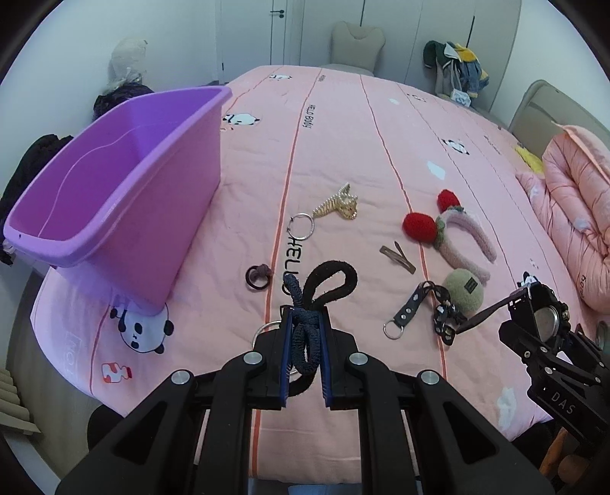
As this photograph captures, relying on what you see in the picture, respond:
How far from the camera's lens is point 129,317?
250mm

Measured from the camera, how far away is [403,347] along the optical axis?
0.279m

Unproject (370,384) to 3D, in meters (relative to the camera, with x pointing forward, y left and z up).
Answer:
(0.062, -0.020, -0.040)

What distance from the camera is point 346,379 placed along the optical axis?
7.0cm

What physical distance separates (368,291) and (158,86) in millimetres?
2459

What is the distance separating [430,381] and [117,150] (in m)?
0.534

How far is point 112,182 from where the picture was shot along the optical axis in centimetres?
31.9

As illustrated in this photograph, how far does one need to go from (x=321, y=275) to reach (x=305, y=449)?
0.225 m

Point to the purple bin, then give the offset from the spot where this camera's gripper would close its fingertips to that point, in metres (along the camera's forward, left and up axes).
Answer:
(114, 198), offset (-0.001, 0.144, 0.077)

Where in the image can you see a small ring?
[302, 227]

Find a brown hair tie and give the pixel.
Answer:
(259, 275)

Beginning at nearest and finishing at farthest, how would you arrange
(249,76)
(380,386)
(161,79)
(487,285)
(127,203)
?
(380,386), (127,203), (487,285), (249,76), (161,79)

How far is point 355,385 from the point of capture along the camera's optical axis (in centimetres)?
6.7

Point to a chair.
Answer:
(357, 46)

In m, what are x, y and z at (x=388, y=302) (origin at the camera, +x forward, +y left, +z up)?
(0.317, -0.119, -0.070)

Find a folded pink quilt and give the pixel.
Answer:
(572, 213)

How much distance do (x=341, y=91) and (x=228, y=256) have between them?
93.5 cm

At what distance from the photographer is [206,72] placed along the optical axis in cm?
207.3

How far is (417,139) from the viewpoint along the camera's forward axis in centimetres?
64.3

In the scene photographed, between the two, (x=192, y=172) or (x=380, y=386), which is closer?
(x=380, y=386)

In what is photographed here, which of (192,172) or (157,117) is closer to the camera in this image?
(192,172)

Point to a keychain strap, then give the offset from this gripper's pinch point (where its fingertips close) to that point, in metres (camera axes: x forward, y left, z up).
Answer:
(408,312), offset (0.176, -0.148, -0.049)

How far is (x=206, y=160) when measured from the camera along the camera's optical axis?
0.315m
